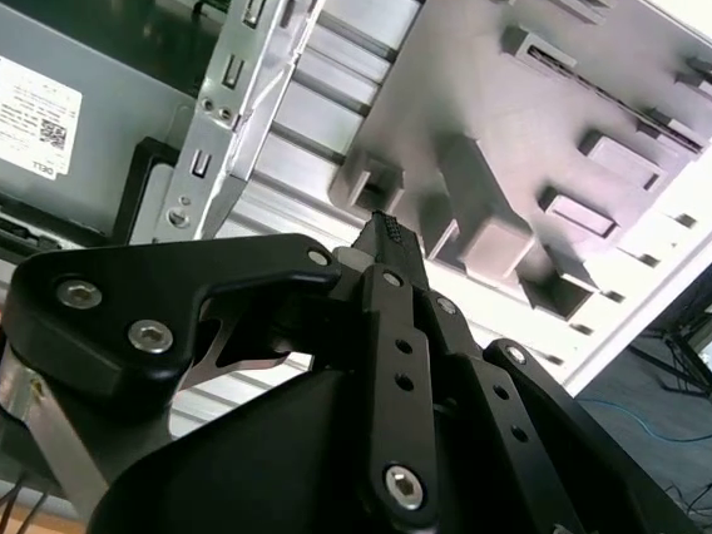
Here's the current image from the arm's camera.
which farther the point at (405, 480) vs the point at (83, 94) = point at (83, 94)
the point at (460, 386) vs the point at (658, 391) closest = point at (460, 386)
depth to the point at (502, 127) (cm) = 34.2
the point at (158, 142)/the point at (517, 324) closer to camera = point at (158, 142)
